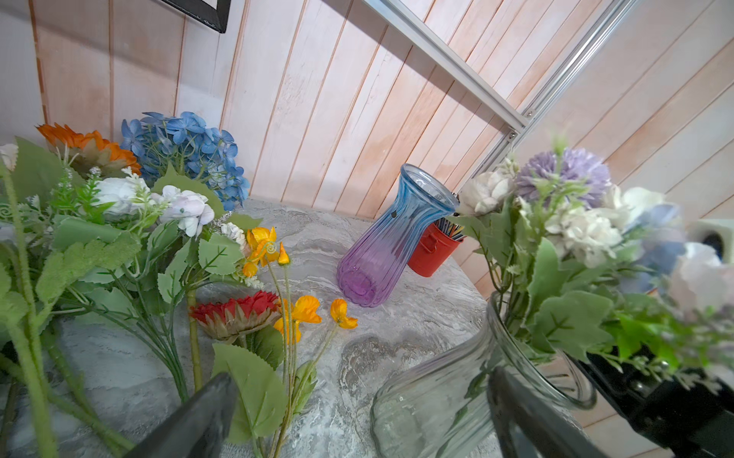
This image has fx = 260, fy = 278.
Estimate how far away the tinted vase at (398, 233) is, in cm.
40.9
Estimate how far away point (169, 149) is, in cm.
36.2
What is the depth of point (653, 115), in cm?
54.3
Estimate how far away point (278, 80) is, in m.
0.44
